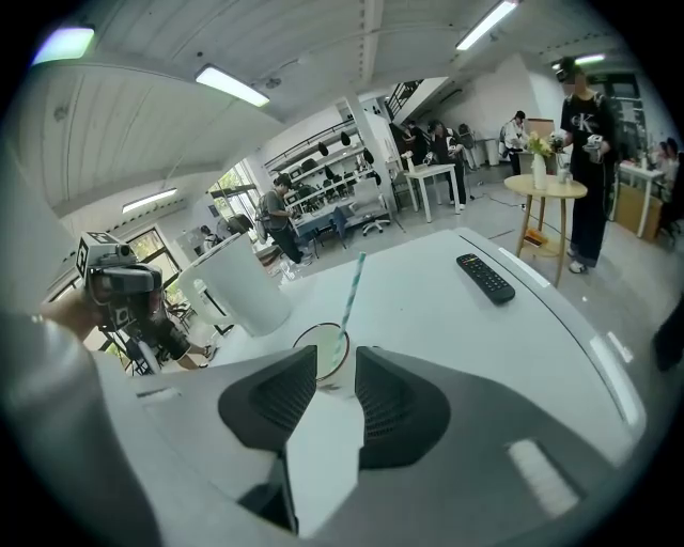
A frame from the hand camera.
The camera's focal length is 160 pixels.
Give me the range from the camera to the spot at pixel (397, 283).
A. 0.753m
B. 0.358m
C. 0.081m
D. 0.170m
B.
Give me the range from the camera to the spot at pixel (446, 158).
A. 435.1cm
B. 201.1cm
B.
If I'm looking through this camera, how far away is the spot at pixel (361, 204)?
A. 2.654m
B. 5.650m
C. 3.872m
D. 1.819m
A.
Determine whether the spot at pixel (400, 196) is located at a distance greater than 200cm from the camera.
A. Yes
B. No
A.
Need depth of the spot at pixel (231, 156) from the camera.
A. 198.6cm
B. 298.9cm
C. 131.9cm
B.
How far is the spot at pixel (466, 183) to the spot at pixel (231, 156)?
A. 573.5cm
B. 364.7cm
A.
